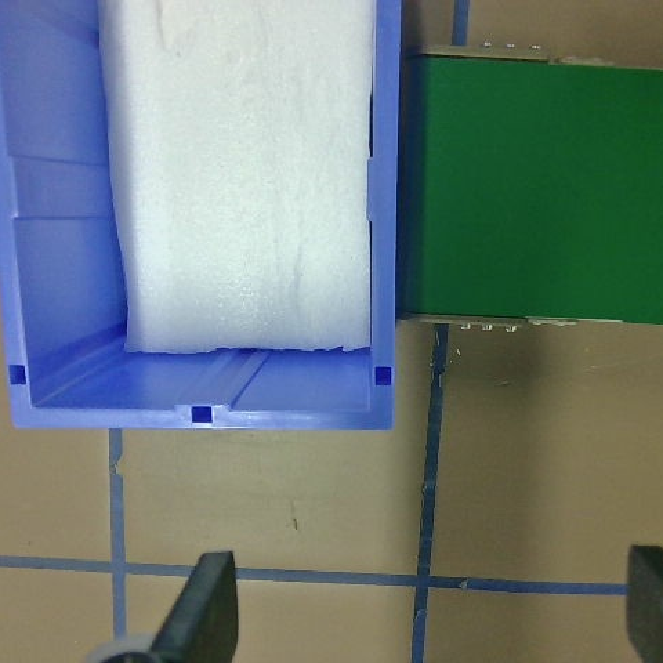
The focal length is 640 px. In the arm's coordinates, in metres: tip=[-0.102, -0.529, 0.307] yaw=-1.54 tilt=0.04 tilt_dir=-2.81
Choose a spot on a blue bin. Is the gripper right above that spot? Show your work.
Blue bin: pixel (73, 379)
Going straight down, the gripper lands at: (398, 391)
Error right in the image ~ -0.189 m
Error up in the image ~ 0.002 m
Image right, in the arm's axes = (cos(yaw), sin(yaw)) = (cos(-1.54), sin(-1.54)) = (0.031, -1.000)
Image up, in the arm's axes = (-sin(yaw), cos(yaw)) = (1.000, 0.031)
Move = error right * image right + error up * image up = -0.189 * (0.031, -1.000) + 0.002 * (1.000, 0.031) = (-0.004, 0.189) m
New position = tip + move = (-0.102, -0.529) + (-0.004, 0.189) = (-0.106, -0.340) m
Length of the move = sqrt((-0.004)**2 + 0.189**2) = 0.189 m
Lined up (within 0.02 m)? 0.189 >= 0.02, so no
